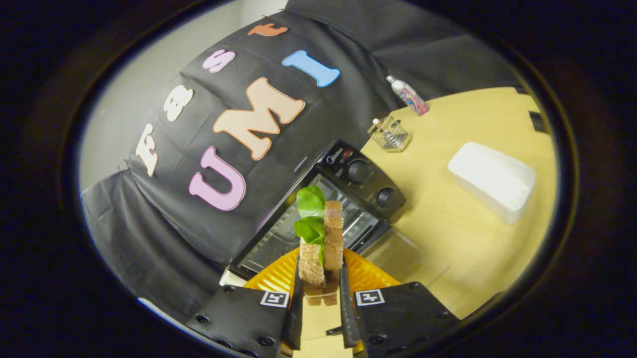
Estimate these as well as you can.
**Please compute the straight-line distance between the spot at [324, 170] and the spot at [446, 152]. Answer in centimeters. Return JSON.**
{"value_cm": 30.4}

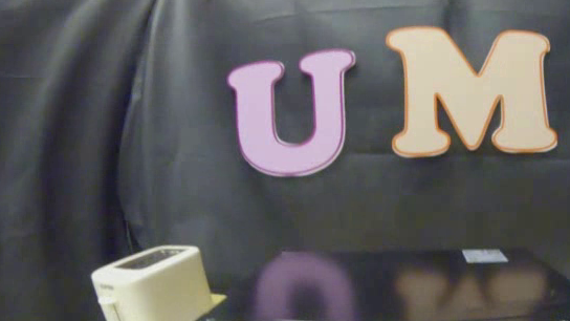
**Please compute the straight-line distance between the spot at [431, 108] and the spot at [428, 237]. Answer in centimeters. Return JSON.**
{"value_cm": 31.5}

